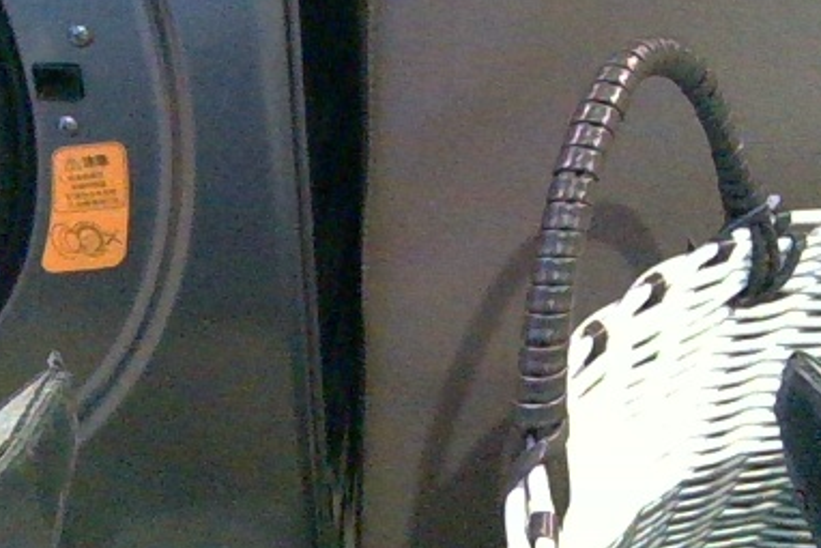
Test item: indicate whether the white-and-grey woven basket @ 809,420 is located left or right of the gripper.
right
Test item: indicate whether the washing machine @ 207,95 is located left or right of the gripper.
left
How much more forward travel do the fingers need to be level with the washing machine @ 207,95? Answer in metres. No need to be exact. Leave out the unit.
0.21
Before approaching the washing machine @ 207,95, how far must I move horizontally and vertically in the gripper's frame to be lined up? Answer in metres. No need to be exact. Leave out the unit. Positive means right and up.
(-0.06, -0.06)
